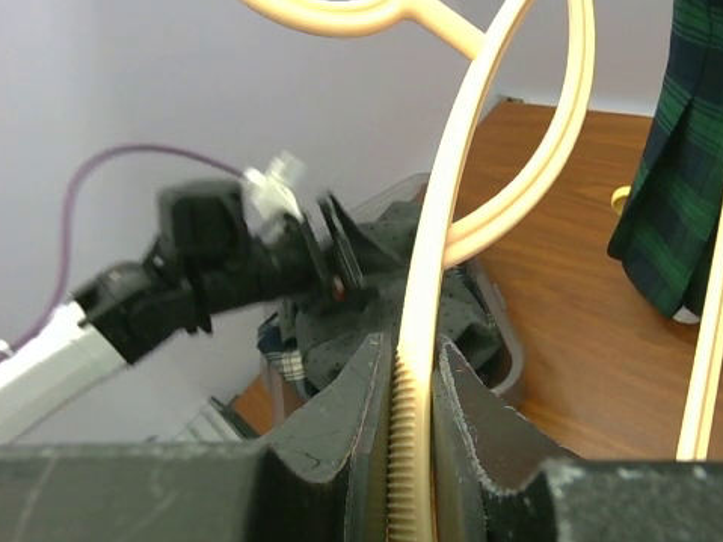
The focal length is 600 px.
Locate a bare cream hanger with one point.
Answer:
(474,159)

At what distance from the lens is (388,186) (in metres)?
1.023

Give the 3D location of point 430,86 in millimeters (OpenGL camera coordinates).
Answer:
(120, 315, -1010)

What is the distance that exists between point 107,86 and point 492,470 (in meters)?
0.778

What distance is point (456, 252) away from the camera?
14.3 centimetres

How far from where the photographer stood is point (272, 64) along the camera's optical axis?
841mm

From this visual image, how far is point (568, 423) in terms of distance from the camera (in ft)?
2.010

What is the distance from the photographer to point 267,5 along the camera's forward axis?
141 mm

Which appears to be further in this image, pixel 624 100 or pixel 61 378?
pixel 624 100

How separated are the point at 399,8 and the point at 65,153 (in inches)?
26.85

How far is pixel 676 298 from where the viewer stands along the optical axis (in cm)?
56.2

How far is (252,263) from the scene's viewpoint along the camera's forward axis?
54.9 centimetres

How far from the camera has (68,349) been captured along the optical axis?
0.484 m

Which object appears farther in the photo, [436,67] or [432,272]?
[436,67]

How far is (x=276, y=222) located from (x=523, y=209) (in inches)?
17.89

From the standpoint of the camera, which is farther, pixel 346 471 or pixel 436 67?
pixel 436 67

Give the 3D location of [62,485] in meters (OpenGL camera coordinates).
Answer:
(-0.017, -0.012, -0.035)

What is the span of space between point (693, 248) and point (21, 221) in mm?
730
